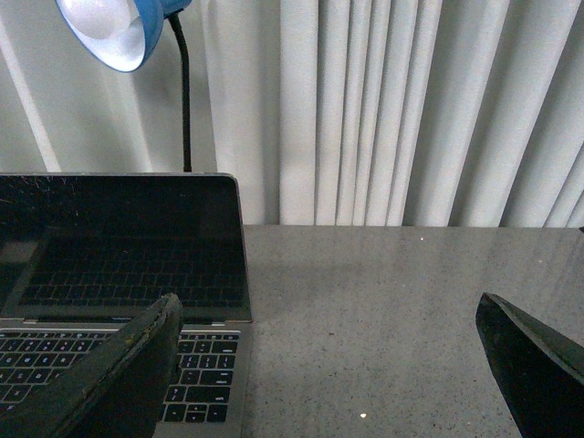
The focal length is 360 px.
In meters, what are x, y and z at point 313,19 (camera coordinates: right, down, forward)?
(0.026, -0.254, 0.449)

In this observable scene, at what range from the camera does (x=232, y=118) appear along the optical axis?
0.531m

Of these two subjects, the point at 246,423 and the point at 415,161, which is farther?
the point at 415,161

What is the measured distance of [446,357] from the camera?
0.396 meters

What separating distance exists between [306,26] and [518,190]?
1.472ft

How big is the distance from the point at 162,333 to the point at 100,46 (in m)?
0.387

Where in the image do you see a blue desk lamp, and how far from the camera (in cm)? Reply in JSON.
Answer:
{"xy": [119, 33], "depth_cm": 34.9}

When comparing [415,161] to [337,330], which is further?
[415,161]

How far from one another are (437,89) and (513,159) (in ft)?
0.545

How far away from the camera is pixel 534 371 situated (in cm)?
7.9

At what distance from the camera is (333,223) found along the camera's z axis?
0.638m

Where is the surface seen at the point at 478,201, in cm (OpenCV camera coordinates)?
(32.1, -3.8, 62.4)

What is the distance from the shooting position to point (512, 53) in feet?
1.647

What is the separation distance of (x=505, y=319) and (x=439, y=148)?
1.778ft

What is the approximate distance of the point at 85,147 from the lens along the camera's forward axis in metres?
0.586

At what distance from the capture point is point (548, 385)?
0.075 metres

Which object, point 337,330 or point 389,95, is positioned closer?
point 337,330

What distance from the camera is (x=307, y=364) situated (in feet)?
1.272
